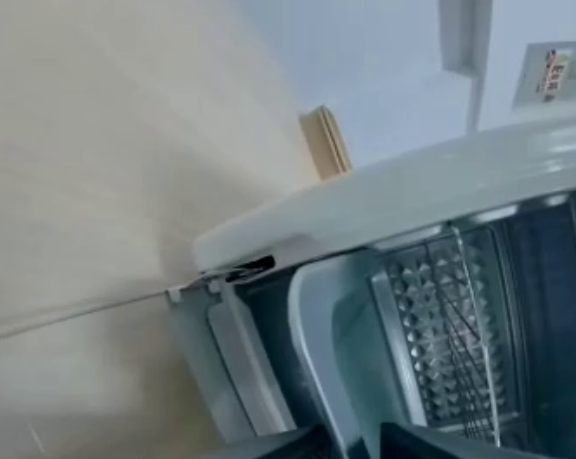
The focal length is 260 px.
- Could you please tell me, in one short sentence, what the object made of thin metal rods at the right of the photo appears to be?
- It appears to be a wire rack.
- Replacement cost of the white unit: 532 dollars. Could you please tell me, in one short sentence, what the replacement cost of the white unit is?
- The replacement cost is 532 dollars.
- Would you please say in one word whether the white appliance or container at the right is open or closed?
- Open
- How far off is pixel (x=276, y=120) from whoever took this picture? [centimeters] Answer in JSON.
- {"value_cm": 39.9}
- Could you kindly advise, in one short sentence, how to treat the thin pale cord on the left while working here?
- Keep clear of the cord so that it does not get snagged or pulled.
- please estimate depth for the rack at pixel (x=477, y=352)
[centimeters] Answer in JSON.
- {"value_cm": 26.5}
- How far does the camera sit from pixel (x=516, y=246)? [centimeters] Answer in JSON.
- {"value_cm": 24.7}
